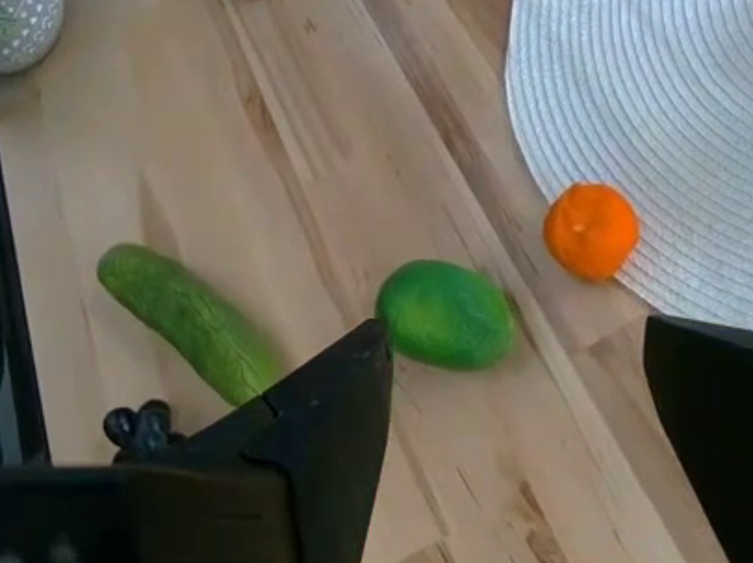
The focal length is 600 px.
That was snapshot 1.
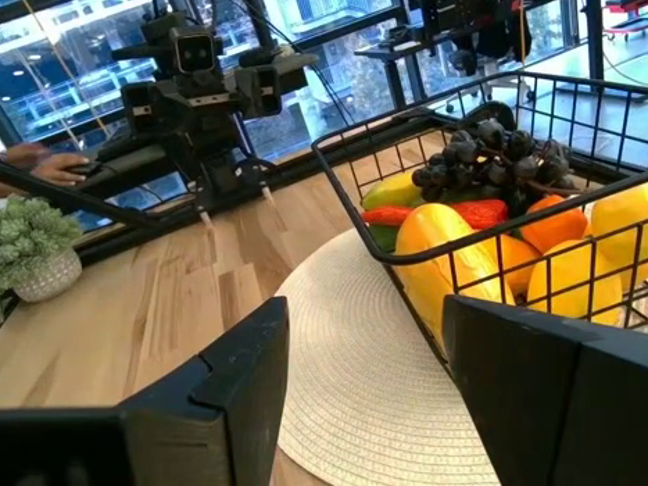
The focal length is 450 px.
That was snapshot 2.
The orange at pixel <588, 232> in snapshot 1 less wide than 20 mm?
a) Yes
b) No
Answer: b
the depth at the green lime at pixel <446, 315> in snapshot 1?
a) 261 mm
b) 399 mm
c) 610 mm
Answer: a
